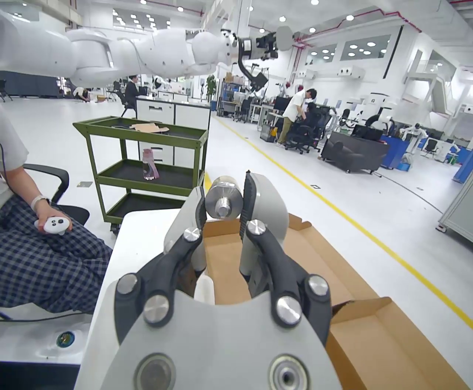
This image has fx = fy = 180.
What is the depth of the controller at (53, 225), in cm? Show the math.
Real size ≈ 6.5 cm
Edges: (45, 224), (68, 227)
Size in pixels = √((68 − 45)² + (227 − 224)²) = 23 px
Depth = focal length × real size ÷ size in pixels = 180 × 6.5 ÷ 23 = 50.9 cm
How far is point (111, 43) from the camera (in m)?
0.415
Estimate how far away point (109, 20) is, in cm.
478.8
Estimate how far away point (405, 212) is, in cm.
213.0
